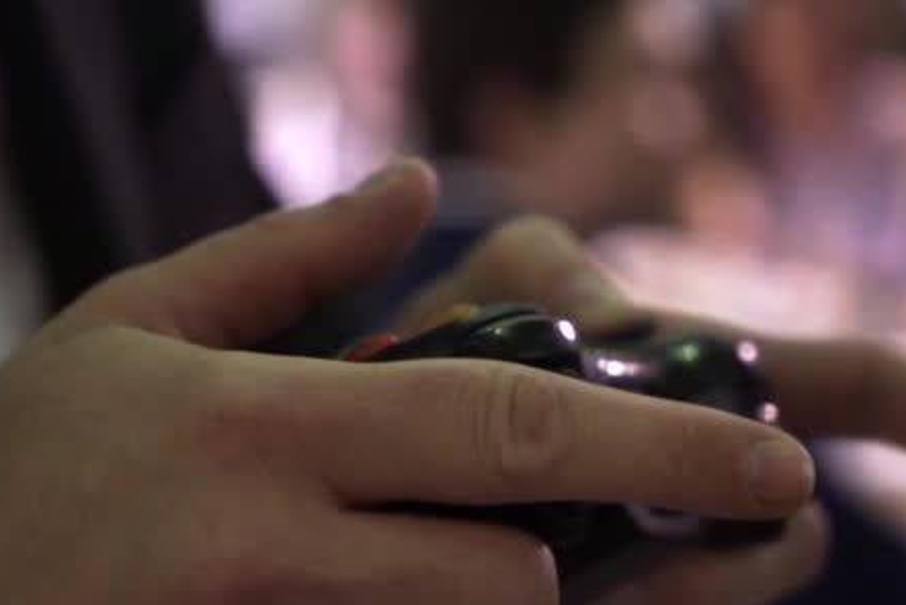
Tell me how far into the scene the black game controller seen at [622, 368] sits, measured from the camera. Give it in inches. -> 12.2 inches
